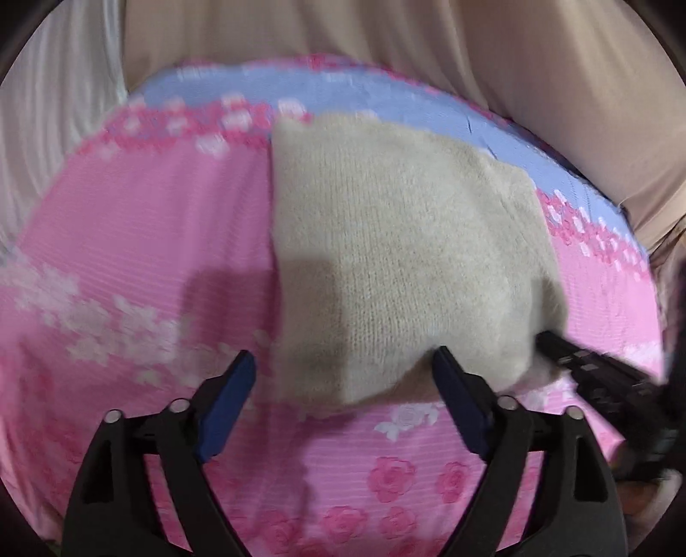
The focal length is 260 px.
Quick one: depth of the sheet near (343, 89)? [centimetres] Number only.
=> 33.6
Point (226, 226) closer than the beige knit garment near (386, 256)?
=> no
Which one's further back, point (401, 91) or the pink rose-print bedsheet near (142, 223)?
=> point (401, 91)
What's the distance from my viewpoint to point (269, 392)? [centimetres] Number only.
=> 16.3
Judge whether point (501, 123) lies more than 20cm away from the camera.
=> yes
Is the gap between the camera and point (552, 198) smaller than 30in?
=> yes
